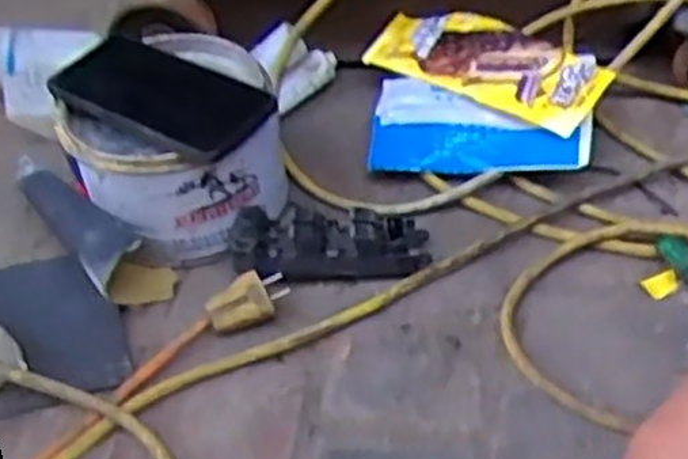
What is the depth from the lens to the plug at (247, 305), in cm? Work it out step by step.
Edge pixels: (211, 325), (289, 287)
Physical span across the view ≈ 6.0 cm
Span in pixels = √((289 − 211)² + (325 − 287)²) = 87 px
Focal length ≈ 940 px
Depth = focal length × physical span ÷ span in pixels = 940 × 6.0 ÷ 87 = 64.8 cm
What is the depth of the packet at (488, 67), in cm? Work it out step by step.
Edge pixels: (387, 25), (597, 103)
Physical span across the view ≈ 18.3 cm
Span in pixels = √((597 − 387)² + (103 − 25)²) = 224 px
Depth = focal length × physical span ÷ span in pixels = 940 × 18.3 ÷ 224 = 76.8 cm
